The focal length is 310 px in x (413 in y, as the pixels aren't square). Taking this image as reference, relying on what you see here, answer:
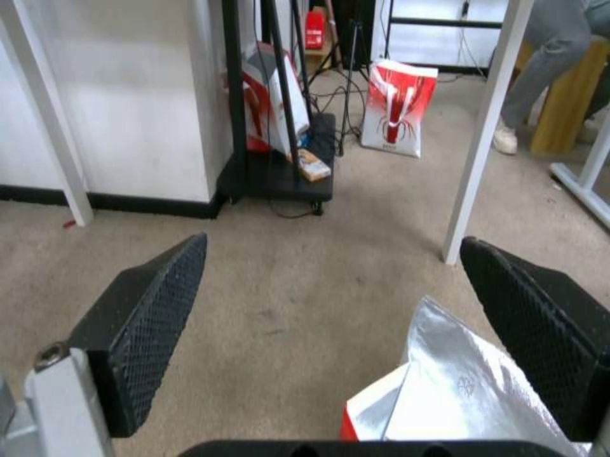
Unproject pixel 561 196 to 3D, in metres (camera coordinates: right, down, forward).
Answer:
(1.070, -0.104, 1.287)

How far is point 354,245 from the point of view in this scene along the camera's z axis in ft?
3.343

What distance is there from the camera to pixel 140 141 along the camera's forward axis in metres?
0.992

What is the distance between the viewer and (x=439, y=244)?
1.041 m

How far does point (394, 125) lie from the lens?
4.734 ft

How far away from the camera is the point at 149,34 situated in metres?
0.853

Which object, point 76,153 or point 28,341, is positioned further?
point 76,153

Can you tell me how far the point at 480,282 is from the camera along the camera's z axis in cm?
11.0

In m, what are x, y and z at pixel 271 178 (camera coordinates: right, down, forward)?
(-0.129, -0.140, 1.145)

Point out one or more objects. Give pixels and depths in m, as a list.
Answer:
- black cart (279,171): 1.184 m

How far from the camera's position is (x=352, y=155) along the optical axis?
1496mm

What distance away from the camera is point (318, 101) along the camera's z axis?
2011mm

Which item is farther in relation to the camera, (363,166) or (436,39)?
(436,39)

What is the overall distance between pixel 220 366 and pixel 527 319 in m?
0.697

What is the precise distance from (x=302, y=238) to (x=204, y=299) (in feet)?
1.145

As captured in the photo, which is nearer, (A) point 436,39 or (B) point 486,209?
(B) point 486,209

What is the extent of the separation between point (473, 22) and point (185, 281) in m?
2.931

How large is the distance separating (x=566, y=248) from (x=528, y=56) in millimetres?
920
